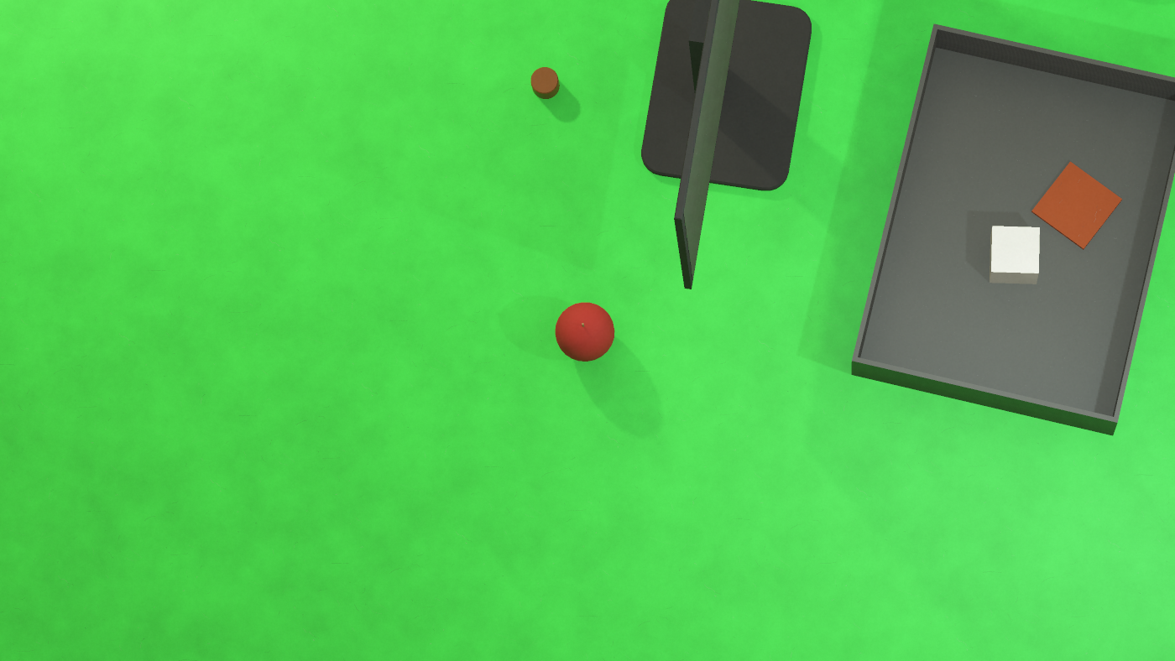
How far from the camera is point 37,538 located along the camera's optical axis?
15.101 feet

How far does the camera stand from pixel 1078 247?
181.27 inches

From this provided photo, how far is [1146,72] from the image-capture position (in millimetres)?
4570

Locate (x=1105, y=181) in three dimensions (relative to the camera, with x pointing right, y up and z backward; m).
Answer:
(0.587, 0.169, -4.619)

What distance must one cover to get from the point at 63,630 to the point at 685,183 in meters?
0.92

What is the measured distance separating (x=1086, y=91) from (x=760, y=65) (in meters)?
0.37

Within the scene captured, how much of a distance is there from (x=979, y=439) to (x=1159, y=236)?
30.1 centimetres

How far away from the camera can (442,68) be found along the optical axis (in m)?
4.70

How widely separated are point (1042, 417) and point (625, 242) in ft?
1.68

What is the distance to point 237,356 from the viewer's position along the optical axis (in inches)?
182.50

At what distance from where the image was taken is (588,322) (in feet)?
14.95

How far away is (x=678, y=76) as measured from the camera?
466.7cm

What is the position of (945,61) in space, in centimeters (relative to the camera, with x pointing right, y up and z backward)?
(40.9, 30.7, -466.0)

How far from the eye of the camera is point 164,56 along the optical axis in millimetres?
4719
